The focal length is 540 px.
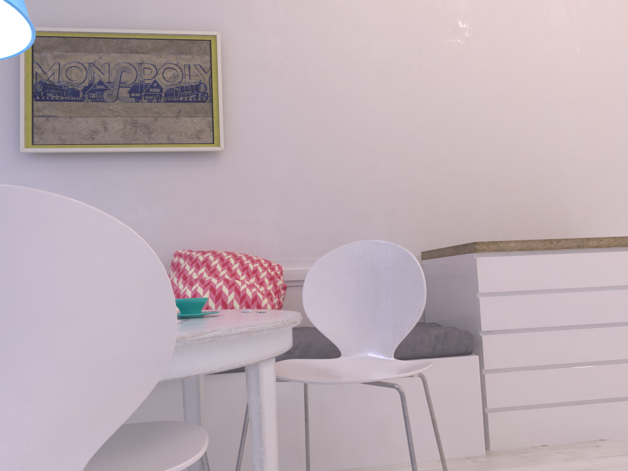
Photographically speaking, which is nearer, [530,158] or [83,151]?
[83,151]

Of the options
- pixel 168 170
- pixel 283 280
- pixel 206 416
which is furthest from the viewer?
pixel 168 170

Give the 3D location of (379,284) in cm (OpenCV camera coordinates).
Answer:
(22, 17, 184)

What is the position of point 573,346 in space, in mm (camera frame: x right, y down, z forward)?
(1088, 466, 2279)

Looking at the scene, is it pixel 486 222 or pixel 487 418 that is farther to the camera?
pixel 486 222

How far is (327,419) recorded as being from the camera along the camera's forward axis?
6.72ft

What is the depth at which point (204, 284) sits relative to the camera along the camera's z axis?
91.3 inches

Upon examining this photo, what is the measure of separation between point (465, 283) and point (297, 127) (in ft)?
3.98

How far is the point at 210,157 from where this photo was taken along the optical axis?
111 inches

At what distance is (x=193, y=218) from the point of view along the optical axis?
2.78 metres

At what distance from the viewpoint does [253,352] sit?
1061 millimetres

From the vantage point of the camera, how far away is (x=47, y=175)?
269 centimetres

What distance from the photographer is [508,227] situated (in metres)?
3.04

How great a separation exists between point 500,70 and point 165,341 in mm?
2890

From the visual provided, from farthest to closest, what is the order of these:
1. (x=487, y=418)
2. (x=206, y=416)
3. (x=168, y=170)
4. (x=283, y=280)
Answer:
1. (x=168, y=170)
2. (x=283, y=280)
3. (x=487, y=418)
4. (x=206, y=416)

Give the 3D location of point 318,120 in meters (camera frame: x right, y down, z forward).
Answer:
(0.02, -0.62, 2.93)

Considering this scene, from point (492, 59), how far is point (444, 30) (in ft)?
1.07

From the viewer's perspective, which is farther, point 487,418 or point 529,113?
point 529,113

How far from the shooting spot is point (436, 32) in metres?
3.08

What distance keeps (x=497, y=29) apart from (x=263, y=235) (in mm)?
1805

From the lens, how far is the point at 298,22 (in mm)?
2963

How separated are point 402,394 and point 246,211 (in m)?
1.64

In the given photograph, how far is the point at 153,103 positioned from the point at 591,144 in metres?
2.47
